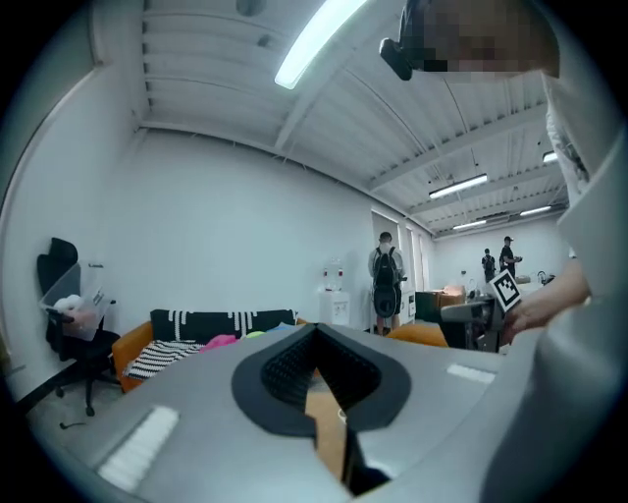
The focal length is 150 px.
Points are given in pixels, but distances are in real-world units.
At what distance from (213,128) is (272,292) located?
6.998ft

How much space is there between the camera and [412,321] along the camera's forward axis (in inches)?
98.66

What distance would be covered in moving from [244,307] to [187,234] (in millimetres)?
967

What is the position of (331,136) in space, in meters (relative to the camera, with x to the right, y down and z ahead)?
(0.221, -1.573, 1.699)

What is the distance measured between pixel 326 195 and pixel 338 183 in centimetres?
44.4

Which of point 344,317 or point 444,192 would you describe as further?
point 444,192

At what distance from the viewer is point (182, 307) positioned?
3.596 feet

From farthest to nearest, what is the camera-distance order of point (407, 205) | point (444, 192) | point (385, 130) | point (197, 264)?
1. point (407, 205)
2. point (444, 192)
3. point (385, 130)
4. point (197, 264)

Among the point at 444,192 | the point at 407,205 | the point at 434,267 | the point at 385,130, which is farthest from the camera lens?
the point at 434,267

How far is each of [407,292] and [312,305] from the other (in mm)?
1837

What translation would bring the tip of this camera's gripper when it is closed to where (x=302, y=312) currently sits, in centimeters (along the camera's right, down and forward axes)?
(-16.0, 70.8, 166.8)

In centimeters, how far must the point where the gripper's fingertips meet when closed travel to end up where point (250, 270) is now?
160.1

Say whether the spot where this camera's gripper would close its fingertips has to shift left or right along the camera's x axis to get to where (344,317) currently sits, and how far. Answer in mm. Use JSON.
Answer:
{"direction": "right", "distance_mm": 377}

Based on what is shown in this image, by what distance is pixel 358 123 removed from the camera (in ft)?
4.811

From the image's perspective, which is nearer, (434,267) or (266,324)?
(266,324)

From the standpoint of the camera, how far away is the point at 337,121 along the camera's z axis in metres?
1.468

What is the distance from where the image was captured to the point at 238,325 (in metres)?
1.300

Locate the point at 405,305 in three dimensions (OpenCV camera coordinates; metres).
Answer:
(1.634, 0.951, 2.344)

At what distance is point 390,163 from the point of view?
2.120m

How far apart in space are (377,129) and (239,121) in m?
1.750

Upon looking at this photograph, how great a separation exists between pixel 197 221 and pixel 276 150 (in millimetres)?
1324

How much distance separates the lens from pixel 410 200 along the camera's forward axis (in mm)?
3236

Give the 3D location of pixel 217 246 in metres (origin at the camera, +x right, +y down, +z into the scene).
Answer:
(-1.013, -0.064, 1.381)

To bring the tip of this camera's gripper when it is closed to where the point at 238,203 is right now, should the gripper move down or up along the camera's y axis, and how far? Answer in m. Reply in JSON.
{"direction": "up", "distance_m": 0.613}

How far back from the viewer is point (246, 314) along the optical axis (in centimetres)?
139.8

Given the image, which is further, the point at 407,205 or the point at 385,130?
the point at 407,205

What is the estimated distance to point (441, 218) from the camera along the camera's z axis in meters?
3.986
